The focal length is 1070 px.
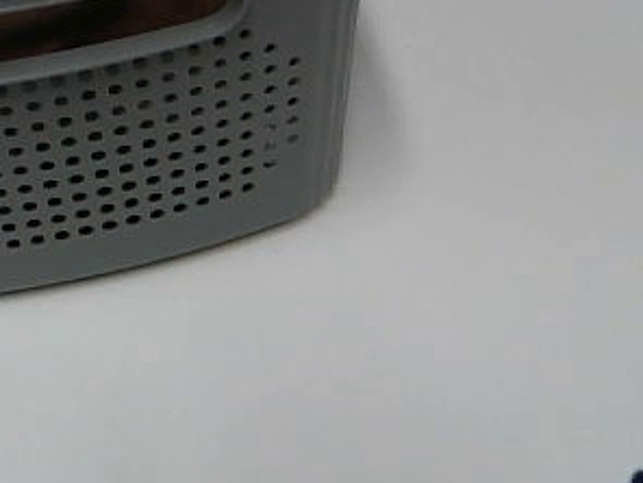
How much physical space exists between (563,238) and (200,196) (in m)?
0.17

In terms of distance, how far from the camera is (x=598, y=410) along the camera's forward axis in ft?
1.43

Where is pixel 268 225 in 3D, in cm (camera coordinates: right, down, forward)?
(-2.4, -0.7, 48.9)

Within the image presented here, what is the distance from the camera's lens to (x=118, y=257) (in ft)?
1.52

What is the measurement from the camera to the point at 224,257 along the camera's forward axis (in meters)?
0.49

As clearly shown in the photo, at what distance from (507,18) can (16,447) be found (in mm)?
360

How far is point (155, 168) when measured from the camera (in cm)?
43.3

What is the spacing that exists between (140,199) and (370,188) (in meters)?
0.12

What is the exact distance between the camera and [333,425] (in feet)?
1.40

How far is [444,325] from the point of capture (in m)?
0.46

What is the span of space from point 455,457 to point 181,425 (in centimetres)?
10.7

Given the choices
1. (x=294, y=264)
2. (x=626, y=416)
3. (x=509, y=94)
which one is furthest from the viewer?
(x=509, y=94)

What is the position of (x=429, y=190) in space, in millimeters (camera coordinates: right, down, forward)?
(50, -24, 519)

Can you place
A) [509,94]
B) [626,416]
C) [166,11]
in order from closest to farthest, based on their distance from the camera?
[166,11]
[626,416]
[509,94]

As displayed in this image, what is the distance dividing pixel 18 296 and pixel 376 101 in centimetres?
21.3

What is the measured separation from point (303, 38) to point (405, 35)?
0.646ft

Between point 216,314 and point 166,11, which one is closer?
point 166,11

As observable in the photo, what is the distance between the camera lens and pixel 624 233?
1.649 ft

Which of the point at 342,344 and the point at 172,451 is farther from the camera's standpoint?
the point at 342,344

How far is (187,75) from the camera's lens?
15.88 inches

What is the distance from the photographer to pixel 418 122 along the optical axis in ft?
1.81

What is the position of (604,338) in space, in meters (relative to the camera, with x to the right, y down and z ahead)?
(0.116, 0.040, 0.462)
